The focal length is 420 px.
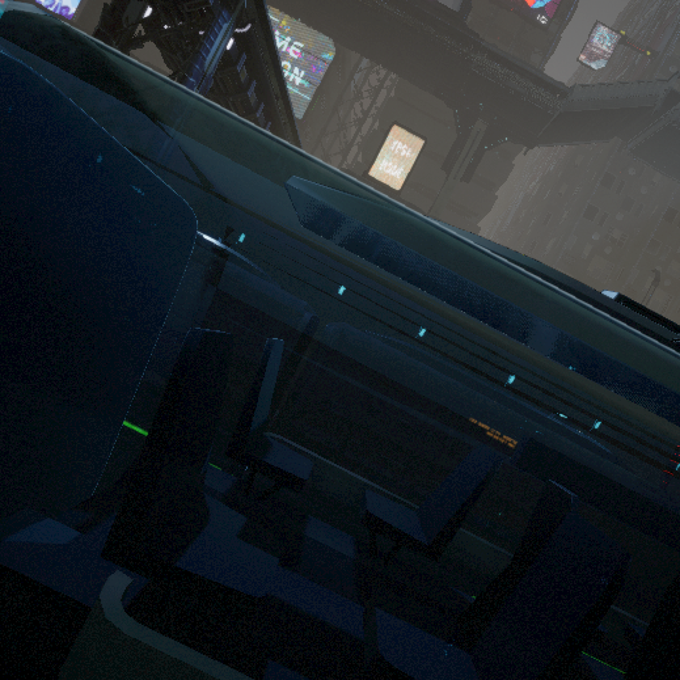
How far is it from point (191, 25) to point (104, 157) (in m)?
14.5

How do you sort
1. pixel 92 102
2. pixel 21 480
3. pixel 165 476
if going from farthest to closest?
1. pixel 92 102
2. pixel 21 480
3. pixel 165 476

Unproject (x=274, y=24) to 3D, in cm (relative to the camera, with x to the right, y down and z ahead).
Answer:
(-522, -2580, 3641)

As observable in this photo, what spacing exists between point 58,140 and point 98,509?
168 centimetres

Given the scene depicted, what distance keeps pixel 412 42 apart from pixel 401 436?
1122 inches

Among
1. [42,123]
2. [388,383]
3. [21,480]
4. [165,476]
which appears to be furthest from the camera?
[388,383]

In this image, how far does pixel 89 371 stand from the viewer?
2.65 metres

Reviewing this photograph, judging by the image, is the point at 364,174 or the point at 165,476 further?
the point at 364,174

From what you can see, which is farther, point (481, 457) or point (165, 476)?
point (481, 457)

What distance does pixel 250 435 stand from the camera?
8.31ft

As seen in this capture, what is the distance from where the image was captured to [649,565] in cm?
775

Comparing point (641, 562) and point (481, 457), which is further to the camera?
point (641, 562)

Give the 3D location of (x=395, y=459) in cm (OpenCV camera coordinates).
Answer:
(319, 682, 2336)

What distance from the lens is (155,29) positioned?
1326 centimetres

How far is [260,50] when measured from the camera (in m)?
14.6

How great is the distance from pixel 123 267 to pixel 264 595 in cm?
195

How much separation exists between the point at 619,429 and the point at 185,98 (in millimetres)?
27612

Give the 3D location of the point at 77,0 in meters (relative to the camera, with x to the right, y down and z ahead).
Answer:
(-23.75, -30.85, 41.70)

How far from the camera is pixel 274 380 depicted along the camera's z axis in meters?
2.89

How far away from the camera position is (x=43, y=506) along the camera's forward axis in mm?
2893

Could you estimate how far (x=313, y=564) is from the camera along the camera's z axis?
2441mm

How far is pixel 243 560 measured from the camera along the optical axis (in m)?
1.44

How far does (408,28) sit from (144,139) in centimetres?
1713
